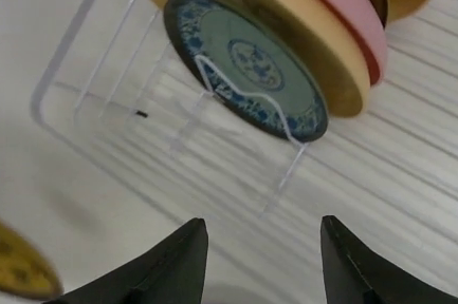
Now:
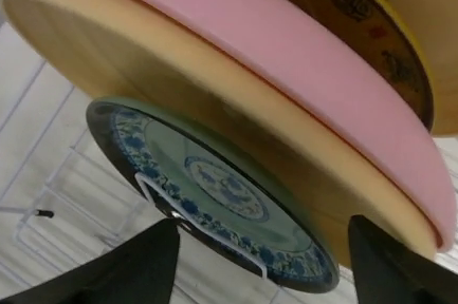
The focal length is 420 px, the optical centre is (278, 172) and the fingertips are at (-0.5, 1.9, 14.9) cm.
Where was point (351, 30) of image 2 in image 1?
out of view
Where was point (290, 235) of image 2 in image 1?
[300, 96]
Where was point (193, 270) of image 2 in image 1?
[243, 147]
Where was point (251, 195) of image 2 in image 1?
[272, 64]
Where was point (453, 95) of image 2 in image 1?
out of view
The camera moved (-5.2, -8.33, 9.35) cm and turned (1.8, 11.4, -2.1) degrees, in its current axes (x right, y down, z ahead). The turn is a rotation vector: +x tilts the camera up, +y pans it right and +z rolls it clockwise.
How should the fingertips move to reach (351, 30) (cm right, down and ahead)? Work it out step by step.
Same point in image 1: out of view, so can't triangulate
Estimated depth ≈ 18.7 cm
Right of the camera = (x − centre x) × depth ÷ focal length = (351 − 278) × 18.7 ÷ 420 = 3.3 cm
Down from the camera = (y − centre y) × depth ÷ focal length = (30 − 172) × 18.7 ÷ 420 = -6.3 cm
From the fingertips = (right, down, depth) − fingertips = (3.3, -6.3, 18.7) − (-0.5, 1.9, 14.9) = (3.8, -8.2, 3.8) cm
Is that point where the fingertips would close? no
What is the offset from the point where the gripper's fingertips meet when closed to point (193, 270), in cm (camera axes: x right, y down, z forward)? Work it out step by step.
Same point in image 1: (243, 147)
Lens distortion: small
Without the rotation = (243, 147) rotated by (-1.8, -11.4, 2.1) degrees = (157, 157)
Shift in y = 157 − 270 = -113 px
Pixels from centre = 157 − 172 = -15 px
Depth = (focal length × move down − pixels from centre × move ahead) ÷ shift = (420 × (-8.33) − (-15) × 9.35) ÷ (-113) = (-3498.6 − (-140.25)) ÷ (-113) = -3358.35 ÷ (-113) = 29.7 cm
Right of the camera = (x − centre x) × depth ÷ focal length = (193 − 278) × 29.7 ÷ 420 = -6.0 cm
Down from the camera = (y − centre y) × depth ÷ focal length = (270 − 172) × 29.7 ÷ 420 = 6.9 cm
From the fingertips = (right, down, depth) − fingertips = (-6.0, 6.9, 29.7) − (-0.5, 1.9, 14.9) = (-5.5, 5.0, 14.8) cm
Is that point where the fingertips would close? no
